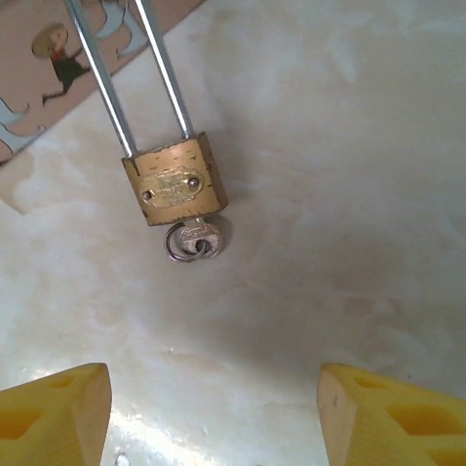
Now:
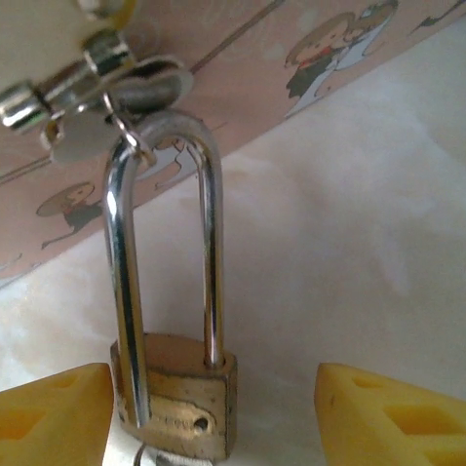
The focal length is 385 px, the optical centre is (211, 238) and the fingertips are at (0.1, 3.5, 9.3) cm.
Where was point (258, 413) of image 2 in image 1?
[245, 179]
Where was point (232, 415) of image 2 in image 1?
[214, 171]
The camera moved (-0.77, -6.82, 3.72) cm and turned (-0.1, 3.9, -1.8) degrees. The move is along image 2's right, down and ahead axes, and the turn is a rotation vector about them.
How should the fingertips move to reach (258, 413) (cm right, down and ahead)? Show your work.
Match in image 1: (245, 179)
Lens distortion: small
With the camera's turn undone = (245, 179) rotated by (0.1, -3.9, 1.8) degrees = (221, 179)
Disparity in y = 179 − 413 = -234 px
Pixels from centre = 179 − 238 = -59 px
Depth = (focal length × move down − pixels from centre × move ahead) ÷ disparity = (385 × (-6.82) − (-59) × 3.72) ÷ (-234) = (-2625.7 − (-219.48)) ÷ (-234) = -2406.22 ÷ (-234) = 10.3 cm
Right of the camera = (x − centre x) × depth ÷ focal length = (258 − 211) × 10.3 ÷ 385 = 1.3 cm
Down from the camera = (y − centre y) × depth ÷ focal length = (413 − 238) × 10.3 ÷ 385 = 4.7 cm
From the fingertips = (right, down, depth) − fingertips = (1.3, 4.7, 10.3) − (0.1, 3.5, 9.3) = (1.2, 1.2, 1.0) cm
Would closing now pinch that exact spot? maybe
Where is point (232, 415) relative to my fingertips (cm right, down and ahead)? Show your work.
Match in image 1: (214, 171)
Lens distortion: small
With the camera's turn undone = (214, 171) rotated by (0.1, -3.9, 1.8) degrees = (190, 170)
Disparity in y = 170 − 415 = -245 px
Pixels from centre = 170 − 238 = -68 px
Depth = (focal length × move down − pixels from centre × move ahead) ÷ disparity = (385 × (-6.82) − (-68) × 3.72) ÷ (-245) = (-2625.7 − (-252.96)) ÷ (-245) = -2372.74 ÷ (-245) = 9.7 cm
Right of the camera = (x − centre x) × depth ÷ focal length = (232 − 211) × 9.7 ÷ 385 = 0.5 cm
Down from the camera = (y − centre y) × depth ÷ focal length = (415 − 238) × 9.7 ÷ 385 = 4.5 cm
From the fingertips = (right, down, depth) − fingertips = (0.5, 4.5, 9.7) − (0.1, 3.5, 9.3) = (0.4, 1.0, 0.4) cm
Would closing now pinch that exact spot? maybe
